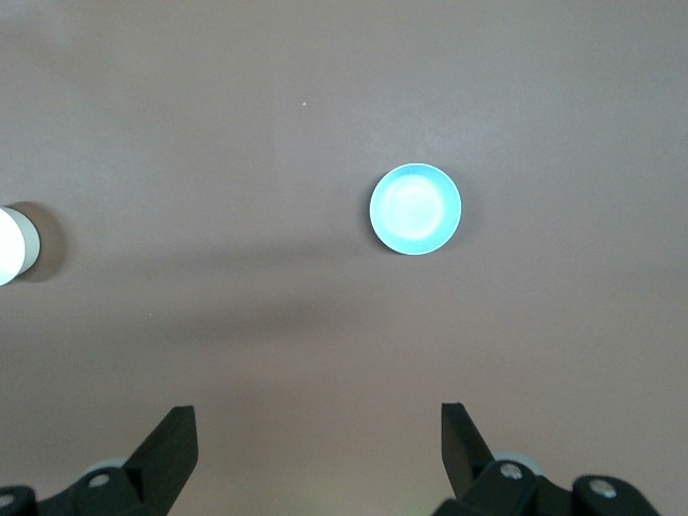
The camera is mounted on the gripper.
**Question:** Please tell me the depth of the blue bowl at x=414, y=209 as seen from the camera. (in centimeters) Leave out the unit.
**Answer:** 57.8

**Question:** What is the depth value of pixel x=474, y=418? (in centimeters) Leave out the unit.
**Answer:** 63.2

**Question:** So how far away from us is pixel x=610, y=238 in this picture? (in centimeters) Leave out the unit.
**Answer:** 58.3

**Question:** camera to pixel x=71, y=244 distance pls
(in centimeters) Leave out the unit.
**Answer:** 60.6

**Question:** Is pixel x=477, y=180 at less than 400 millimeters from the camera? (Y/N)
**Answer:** N

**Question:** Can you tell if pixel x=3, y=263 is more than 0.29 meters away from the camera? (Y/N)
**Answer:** Y

